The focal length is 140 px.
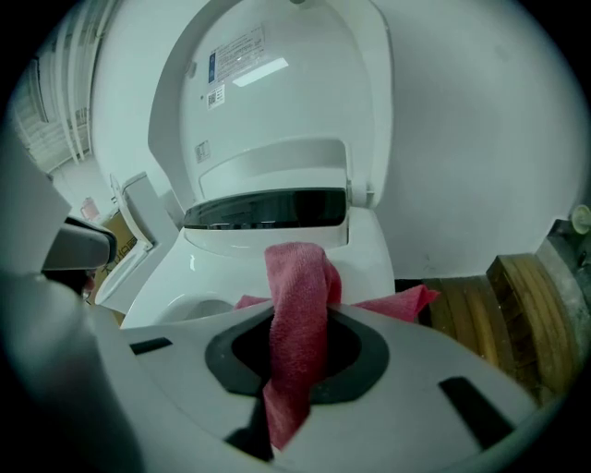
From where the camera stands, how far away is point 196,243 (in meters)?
0.22

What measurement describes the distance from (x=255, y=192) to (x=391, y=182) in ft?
0.96

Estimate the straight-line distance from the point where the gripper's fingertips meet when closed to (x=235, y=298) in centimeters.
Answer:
8.7

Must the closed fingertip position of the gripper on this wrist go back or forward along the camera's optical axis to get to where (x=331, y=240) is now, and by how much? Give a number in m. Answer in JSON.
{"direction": "forward", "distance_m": 0.031}

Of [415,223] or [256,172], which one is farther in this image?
[415,223]

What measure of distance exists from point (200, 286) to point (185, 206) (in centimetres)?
21.2

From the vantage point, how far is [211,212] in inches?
7.77

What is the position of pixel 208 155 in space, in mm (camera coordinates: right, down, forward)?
(-183, -158, 234)

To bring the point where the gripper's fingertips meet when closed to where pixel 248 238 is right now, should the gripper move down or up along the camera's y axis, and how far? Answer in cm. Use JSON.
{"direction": "up", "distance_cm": 4.6}

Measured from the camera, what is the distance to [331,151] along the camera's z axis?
7.21 inches

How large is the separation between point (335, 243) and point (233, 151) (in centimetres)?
23.2

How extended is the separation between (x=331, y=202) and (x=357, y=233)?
4.1 centimetres

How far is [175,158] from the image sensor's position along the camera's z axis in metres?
0.24

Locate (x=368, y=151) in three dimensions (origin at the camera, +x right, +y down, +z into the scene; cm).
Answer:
(8.8, -10.1, 14.8)

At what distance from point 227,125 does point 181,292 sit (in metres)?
0.29

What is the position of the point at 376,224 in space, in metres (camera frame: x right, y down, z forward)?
(0.083, -0.010, 0.136)

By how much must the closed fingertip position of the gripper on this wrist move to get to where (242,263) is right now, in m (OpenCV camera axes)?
(-0.065, -0.013, 0.064)

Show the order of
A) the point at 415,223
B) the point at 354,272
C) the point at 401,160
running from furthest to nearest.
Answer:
the point at 415,223 → the point at 401,160 → the point at 354,272

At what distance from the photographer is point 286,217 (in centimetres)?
14.8

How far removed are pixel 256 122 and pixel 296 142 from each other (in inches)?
3.04

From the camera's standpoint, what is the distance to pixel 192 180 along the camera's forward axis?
274mm

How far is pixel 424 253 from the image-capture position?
13.87 inches

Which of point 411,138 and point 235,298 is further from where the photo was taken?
point 411,138

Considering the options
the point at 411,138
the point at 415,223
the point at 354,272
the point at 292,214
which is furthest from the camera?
the point at 415,223

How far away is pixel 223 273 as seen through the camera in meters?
0.17

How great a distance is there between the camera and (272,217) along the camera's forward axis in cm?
15.4

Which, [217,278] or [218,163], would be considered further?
[218,163]
